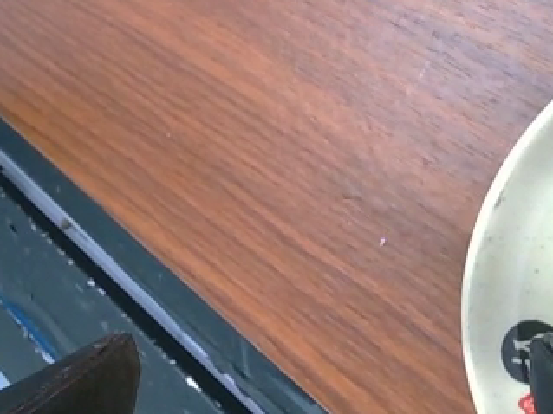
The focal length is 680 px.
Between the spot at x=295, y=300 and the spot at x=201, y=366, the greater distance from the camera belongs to the spot at x=201, y=366.
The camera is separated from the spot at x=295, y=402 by 0.254 m.
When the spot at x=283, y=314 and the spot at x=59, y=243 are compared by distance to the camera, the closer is the spot at x=283, y=314.
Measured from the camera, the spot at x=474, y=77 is 0.180 m away.
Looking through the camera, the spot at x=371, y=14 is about 0.199 m away.
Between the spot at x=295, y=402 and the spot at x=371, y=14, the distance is 0.142 m.
